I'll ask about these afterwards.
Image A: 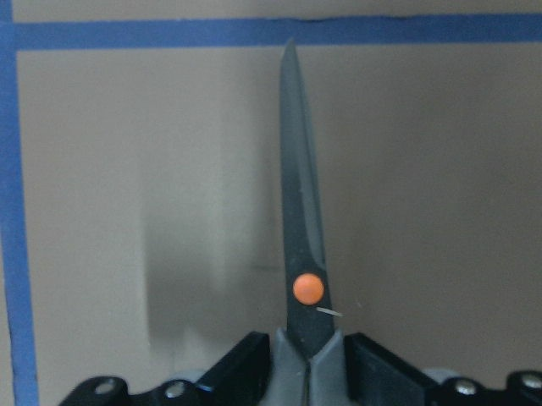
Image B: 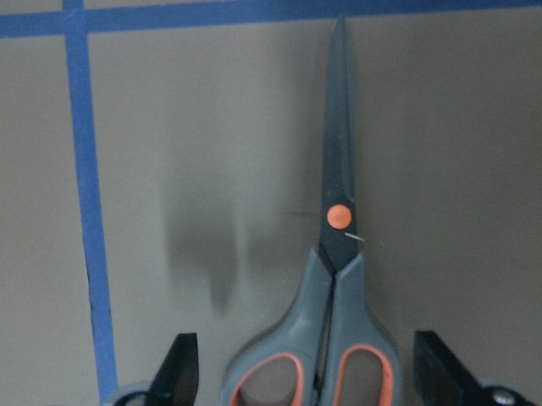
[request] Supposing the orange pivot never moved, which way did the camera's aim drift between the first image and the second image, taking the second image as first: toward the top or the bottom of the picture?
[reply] the top
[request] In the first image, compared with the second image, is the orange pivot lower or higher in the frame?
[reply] lower
